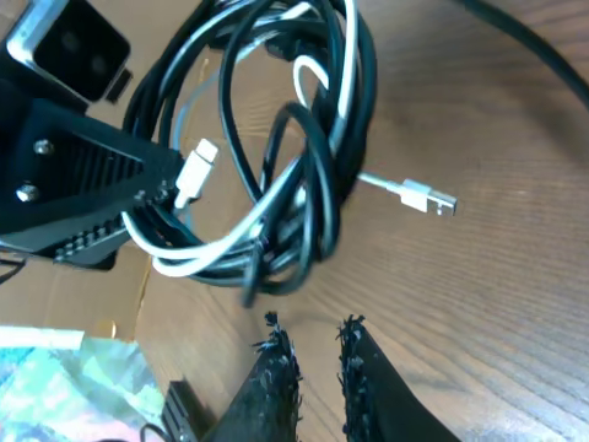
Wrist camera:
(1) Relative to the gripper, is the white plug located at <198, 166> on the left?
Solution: yes
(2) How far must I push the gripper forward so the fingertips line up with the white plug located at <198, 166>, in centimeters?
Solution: 7.8 centimeters.
